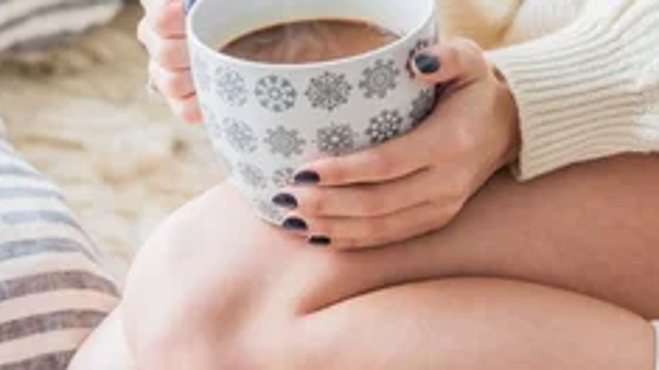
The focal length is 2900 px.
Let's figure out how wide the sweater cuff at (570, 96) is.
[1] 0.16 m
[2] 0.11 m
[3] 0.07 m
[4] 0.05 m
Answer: [3]
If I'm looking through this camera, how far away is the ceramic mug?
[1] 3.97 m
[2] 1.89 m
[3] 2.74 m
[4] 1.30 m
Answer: [4]
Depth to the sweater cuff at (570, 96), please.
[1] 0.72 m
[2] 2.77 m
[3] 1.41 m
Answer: [3]
